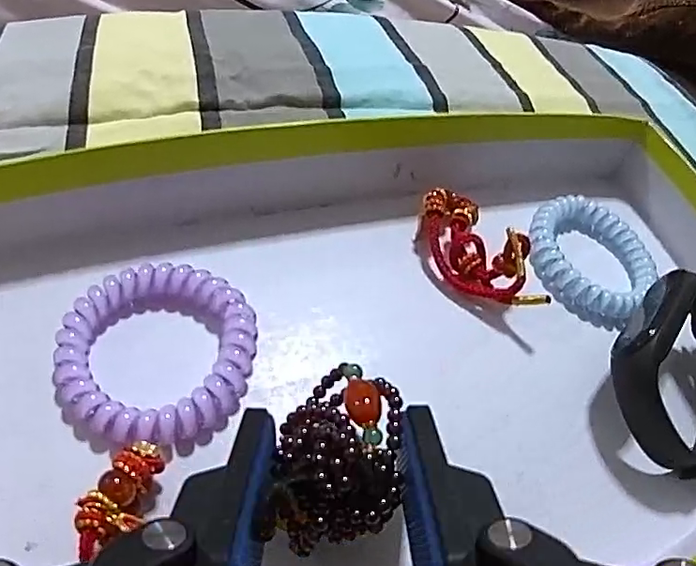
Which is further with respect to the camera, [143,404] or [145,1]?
[145,1]

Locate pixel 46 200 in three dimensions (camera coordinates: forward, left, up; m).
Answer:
(0.145, 0.084, 0.023)

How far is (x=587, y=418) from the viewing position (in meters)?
0.158

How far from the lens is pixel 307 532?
0.369 feet

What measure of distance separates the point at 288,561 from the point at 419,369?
0.064 m

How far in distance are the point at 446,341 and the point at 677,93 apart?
0.952 feet

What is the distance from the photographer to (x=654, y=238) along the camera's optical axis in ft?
0.731

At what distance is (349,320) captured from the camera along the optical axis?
163 mm

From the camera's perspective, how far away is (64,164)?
5.60 inches

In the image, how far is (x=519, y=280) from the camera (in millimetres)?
169

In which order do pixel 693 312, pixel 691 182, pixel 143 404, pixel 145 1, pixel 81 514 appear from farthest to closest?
pixel 145 1
pixel 691 182
pixel 693 312
pixel 143 404
pixel 81 514

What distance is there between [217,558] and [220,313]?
83 mm

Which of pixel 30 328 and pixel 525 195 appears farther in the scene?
pixel 525 195

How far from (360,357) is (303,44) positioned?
165mm

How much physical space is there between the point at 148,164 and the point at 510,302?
115mm

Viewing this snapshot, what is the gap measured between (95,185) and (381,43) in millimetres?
177

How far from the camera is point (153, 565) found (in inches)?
2.68

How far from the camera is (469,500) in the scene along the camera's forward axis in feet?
0.282

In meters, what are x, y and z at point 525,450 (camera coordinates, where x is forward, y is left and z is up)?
(0.148, -0.049, -0.046)

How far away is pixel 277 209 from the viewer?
0.181 m

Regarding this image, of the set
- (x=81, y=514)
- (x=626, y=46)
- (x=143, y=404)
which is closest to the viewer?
(x=81, y=514)

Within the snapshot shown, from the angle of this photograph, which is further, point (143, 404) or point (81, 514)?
point (143, 404)

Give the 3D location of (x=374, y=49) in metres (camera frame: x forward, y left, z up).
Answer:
(0.265, -0.013, 0.114)
